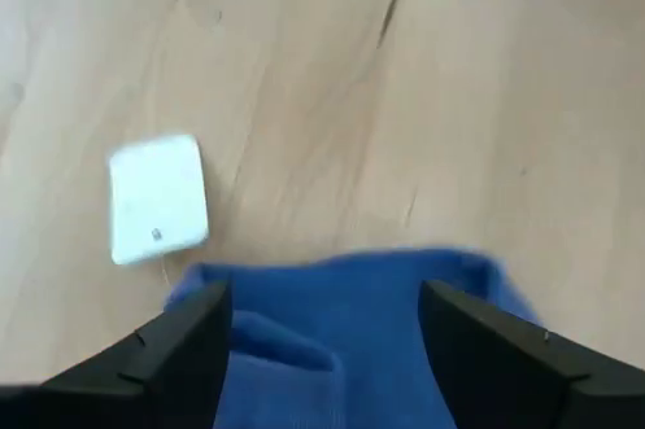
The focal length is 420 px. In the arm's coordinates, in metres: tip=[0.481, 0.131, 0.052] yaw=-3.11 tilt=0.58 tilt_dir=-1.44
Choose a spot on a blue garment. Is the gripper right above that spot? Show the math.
Blue garment: pixel (353, 363)
Where the gripper would land: (323, 311)
Error right in the picture ~ 0.011 m
Error up in the picture ~ -0.018 m
Picture right, in the arm's axes = (cos(yaw), sin(yaw)) = (cos(-3.11), sin(-3.11)) = (-1.000, -0.032)
Picture up, in the arm's axes = (-sin(yaw), cos(yaw)) = (0.032, -1.000)
Move = error right * picture right + error up * picture up = 0.011 * (-1.000, -0.032) + (-0.018) * (0.032, -1.000) = (-0.012, 0.018) m
Goal = tip + move = (0.481, 0.131) + (-0.012, 0.018) = (0.469, 0.149) m
Distance to move = sqrt((-0.012)**2 + 0.018**2) = 0.022 m
Lined up (within 0.02 m)? 0.022 >= 0.02, so no
